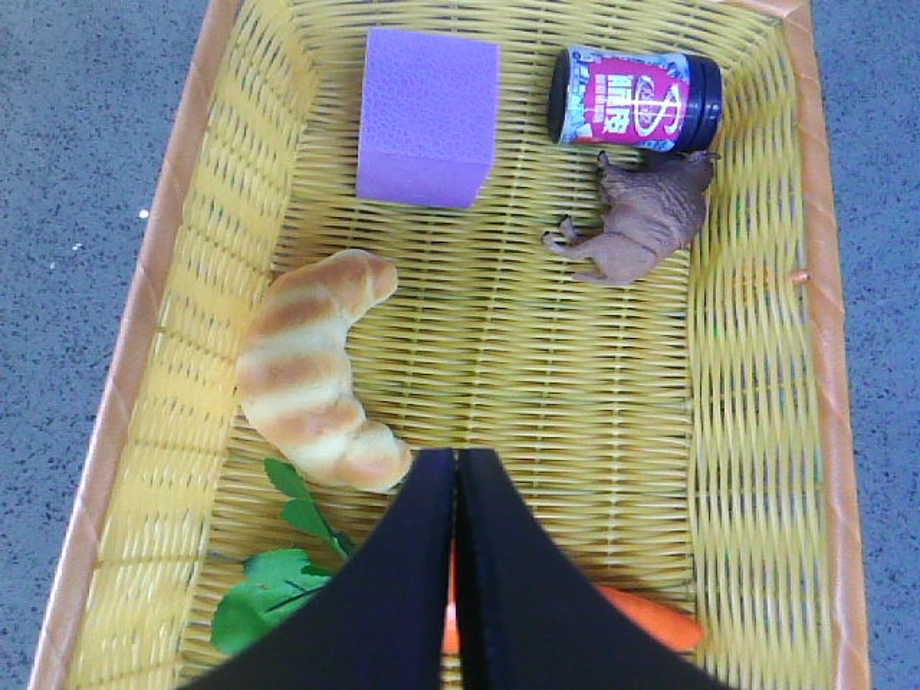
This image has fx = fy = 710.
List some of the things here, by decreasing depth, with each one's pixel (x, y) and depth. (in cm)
brown animal figurine: [654, 212], 34.7 cm
yellow wicker basket: [683, 434], 34.5 cm
purple cube: [427, 134], 31.4 cm
croissant: [293, 373], 29.7 cm

